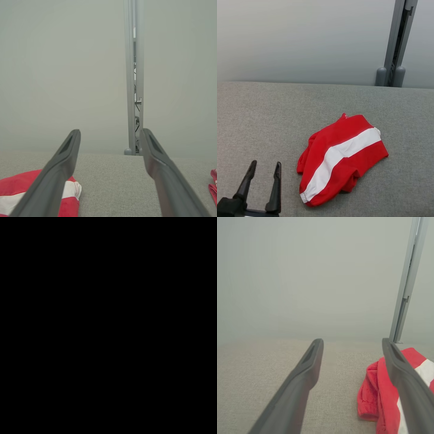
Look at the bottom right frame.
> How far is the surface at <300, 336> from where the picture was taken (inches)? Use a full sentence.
The range from the camera to the surface at <300, 336> is 31.6 in.
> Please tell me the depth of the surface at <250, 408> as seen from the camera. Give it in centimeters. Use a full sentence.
Measured from the camera, the surface at <250, 408> is 25.6 cm away.
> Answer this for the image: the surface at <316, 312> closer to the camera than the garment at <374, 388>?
no
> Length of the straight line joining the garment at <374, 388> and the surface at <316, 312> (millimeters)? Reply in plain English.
Straight-line distance, the garment at <374, 388> to the surface at <316, 312>: 552 mm.
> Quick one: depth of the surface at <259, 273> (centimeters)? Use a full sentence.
Relative to the camera, the surface at <259, 273> sits at a depth of 71.2 cm.
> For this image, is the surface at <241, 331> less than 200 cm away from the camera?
yes
